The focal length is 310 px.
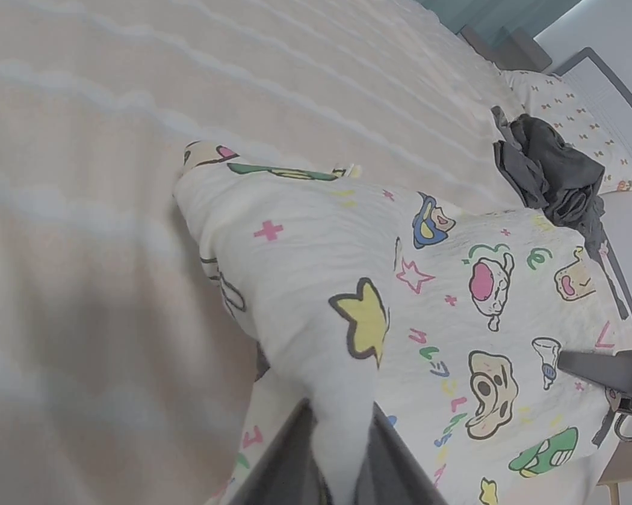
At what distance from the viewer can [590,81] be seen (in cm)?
102.4

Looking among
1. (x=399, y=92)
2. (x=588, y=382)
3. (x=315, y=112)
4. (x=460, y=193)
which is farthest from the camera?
(x=399, y=92)

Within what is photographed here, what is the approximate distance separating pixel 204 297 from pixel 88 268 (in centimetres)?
5.3

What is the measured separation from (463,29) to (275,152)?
71.45 inches

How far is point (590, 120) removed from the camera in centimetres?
97.3

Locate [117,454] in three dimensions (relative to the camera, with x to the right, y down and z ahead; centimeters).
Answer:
(-7.4, 7.5, 9.4)

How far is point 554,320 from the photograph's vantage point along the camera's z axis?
16.0 centimetres

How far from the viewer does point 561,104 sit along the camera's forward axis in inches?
39.84

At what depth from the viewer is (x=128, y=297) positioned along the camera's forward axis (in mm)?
122

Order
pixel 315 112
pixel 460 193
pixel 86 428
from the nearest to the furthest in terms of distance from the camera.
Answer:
pixel 86 428 → pixel 315 112 → pixel 460 193

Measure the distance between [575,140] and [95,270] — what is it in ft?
4.68

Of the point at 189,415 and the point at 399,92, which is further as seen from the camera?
the point at 399,92

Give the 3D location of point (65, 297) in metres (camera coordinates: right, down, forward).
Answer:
(-0.102, 0.019, 0.107)

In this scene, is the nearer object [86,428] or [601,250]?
[86,428]

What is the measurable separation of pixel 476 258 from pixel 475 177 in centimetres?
26.2

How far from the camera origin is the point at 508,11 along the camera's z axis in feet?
3.98

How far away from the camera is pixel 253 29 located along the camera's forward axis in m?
0.26

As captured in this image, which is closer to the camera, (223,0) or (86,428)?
(86,428)

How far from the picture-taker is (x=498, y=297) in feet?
0.54

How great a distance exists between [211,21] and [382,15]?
0.44 m

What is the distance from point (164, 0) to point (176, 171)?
7.48 inches

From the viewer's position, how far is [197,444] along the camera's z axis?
4.33 inches

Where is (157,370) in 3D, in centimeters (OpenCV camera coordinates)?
(-6.5, 4.8, 11.6)
